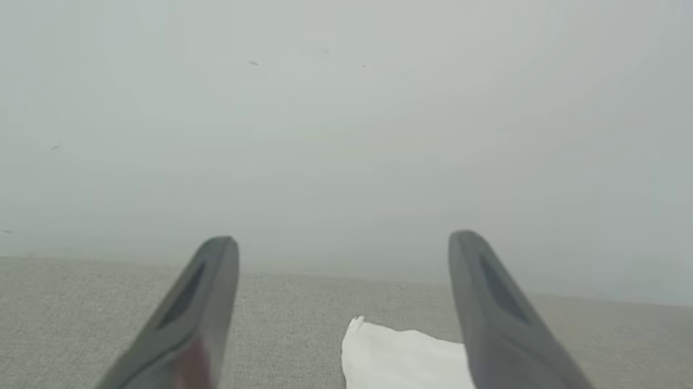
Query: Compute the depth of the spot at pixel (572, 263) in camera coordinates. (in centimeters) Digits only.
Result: 71.1
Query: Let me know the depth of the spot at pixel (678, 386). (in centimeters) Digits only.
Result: 39.4
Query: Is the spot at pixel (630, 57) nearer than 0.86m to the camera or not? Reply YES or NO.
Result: YES
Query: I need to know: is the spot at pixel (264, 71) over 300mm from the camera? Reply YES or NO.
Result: YES
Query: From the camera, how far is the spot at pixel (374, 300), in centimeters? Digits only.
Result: 46.9
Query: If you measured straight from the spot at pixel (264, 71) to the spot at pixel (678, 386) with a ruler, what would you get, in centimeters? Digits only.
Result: 48.6
